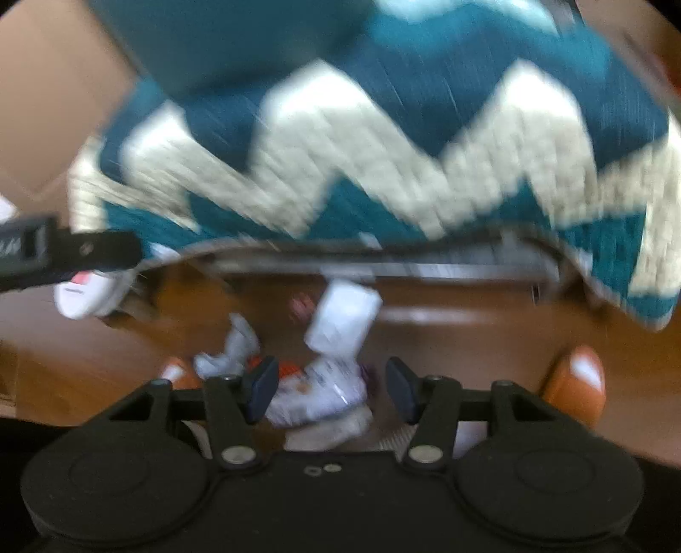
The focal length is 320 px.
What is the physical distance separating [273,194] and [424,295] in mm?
338

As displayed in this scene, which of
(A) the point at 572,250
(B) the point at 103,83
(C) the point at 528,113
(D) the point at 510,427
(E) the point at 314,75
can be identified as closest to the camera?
(D) the point at 510,427

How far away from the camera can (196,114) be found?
20.2 cm

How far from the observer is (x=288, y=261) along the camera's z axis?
46.7 cm

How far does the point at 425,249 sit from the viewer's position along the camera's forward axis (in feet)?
1.377

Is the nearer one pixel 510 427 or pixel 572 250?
pixel 510 427

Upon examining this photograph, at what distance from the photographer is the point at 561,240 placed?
29.1 centimetres

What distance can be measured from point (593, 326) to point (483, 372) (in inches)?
9.01

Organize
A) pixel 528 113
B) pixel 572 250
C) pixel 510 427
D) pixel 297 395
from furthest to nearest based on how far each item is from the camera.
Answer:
pixel 297 395 > pixel 572 250 > pixel 528 113 > pixel 510 427

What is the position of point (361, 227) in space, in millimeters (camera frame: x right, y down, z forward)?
(24, -57, 294)

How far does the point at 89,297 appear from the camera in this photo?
0.468 metres

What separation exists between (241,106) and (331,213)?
4.85 inches

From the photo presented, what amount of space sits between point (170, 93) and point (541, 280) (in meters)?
0.499

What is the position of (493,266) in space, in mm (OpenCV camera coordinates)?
(212, -29, 390)

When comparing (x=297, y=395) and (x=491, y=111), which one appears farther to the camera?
(x=297, y=395)

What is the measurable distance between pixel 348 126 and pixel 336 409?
354 millimetres

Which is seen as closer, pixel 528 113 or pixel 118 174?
pixel 528 113

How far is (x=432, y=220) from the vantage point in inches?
10.56

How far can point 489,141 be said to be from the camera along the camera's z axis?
17.4 centimetres

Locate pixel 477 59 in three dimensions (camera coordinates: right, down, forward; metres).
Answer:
(0.098, -0.158, 0.160)

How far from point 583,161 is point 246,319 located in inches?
21.99

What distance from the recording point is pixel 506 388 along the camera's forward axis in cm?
8.3

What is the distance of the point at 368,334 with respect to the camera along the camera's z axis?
51.3 cm
